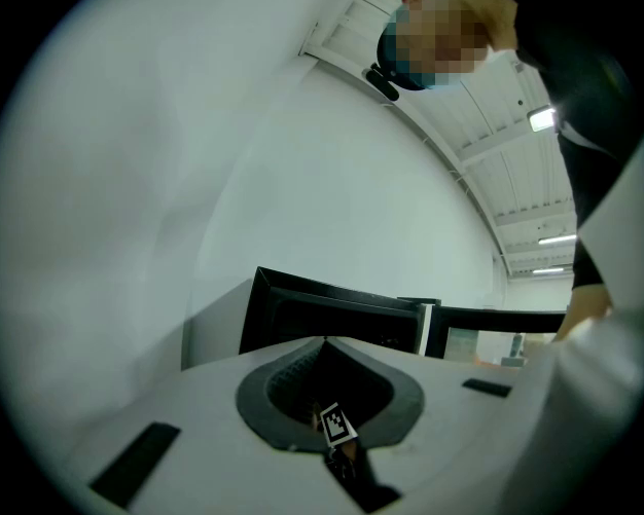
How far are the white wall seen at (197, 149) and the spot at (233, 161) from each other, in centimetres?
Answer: 14.5
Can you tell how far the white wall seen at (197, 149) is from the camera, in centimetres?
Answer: 39.7
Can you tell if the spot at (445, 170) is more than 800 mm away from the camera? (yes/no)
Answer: yes
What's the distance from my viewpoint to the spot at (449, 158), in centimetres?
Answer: 153.7
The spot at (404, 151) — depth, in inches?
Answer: 41.5
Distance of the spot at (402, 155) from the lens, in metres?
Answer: 1.027
